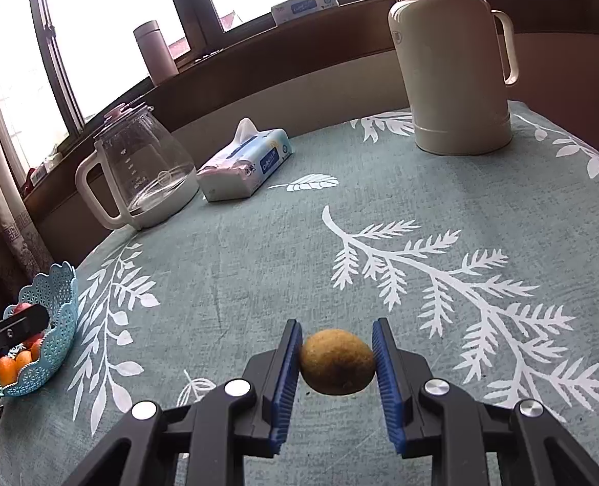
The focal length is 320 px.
**Say which is nearer to the lens: the spot at pixel (429, 458) or the spot at pixel (477, 375). Reply in plain English.**
The spot at pixel (429, 458), by the look of it.

**What's the camera depth reading for the spot at pixel (478, 235), in cm? Reply in plain English.**
19.6 centimeters from the camera.

**depth check: the spot at pixel (168, 273) beyond the spot at pixel (446, 230)?**
yes

**Range to the spot at pixel (454, 207), in cm? Reply in plain English.**
Approximately 23.1 centimeters.

**need distance the spot at pixel (446, 230) to the spot at pixel (325, 3)
In cm, please. Reply in plain English.**
About 51.3 centimeters apart.

**Guess how far the spot at pixel (325, 3) is from the lens. In cm, please. Reply in plain English.**
It's about 46.7 centimeters away.

